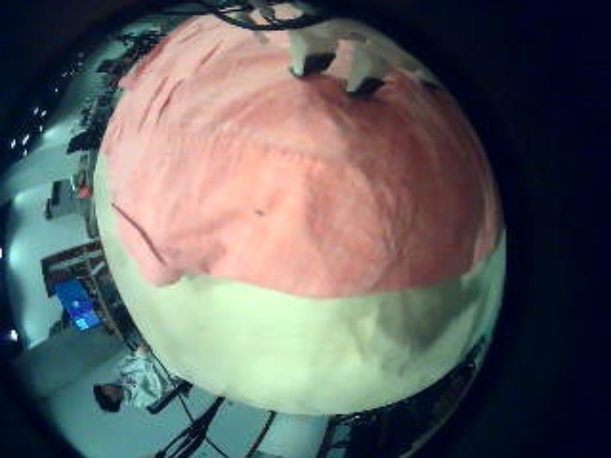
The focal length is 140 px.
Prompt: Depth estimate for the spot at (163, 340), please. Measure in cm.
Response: 24 centimeters.

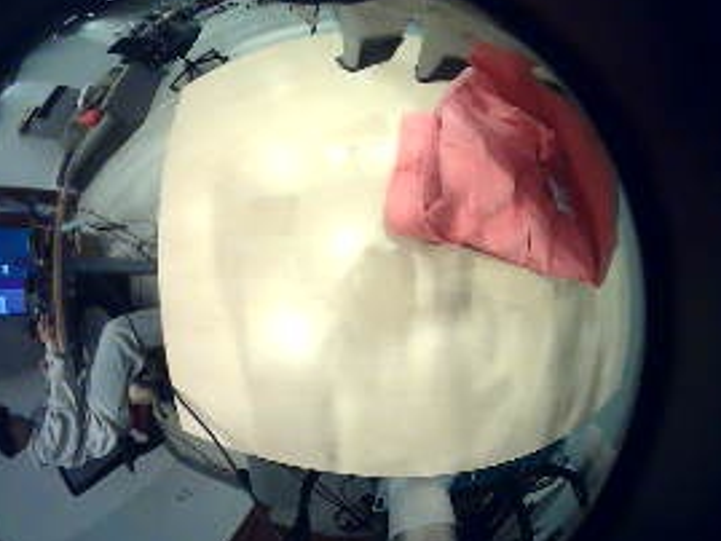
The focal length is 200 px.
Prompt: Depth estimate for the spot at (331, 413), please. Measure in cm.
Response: 20 centimeters.

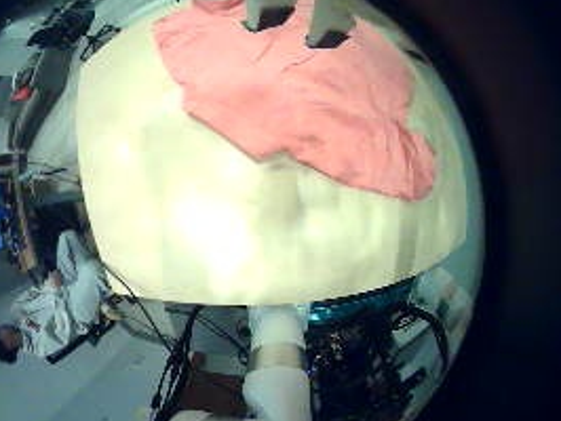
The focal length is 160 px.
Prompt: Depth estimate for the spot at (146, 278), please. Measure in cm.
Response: 23 centimeters.

